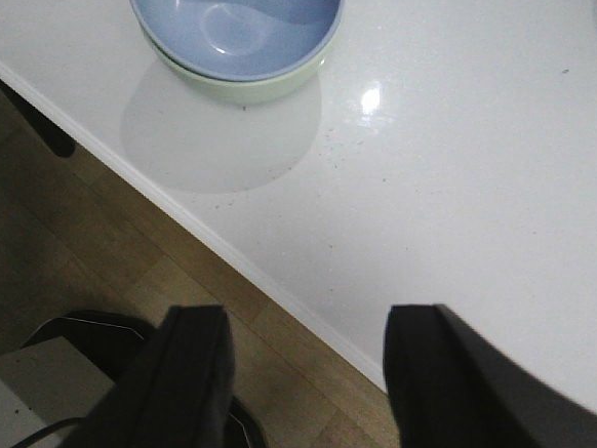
Depth to the point at (104, 376), please. Tell me briefly.
The point at (104, 376) sits about 90.9 cm away.
what depth is the point at (201, 359) at
Tell me briefly.
Depth: 8.8 cm.
Distance of the point at (113, 162) from the lens? Tell me briefly.
I'd say 35.0 cm.
What's the distance to the point at (49, 109) from the camera position? Tell me briefly.
Somewhere near 36.0 cm.
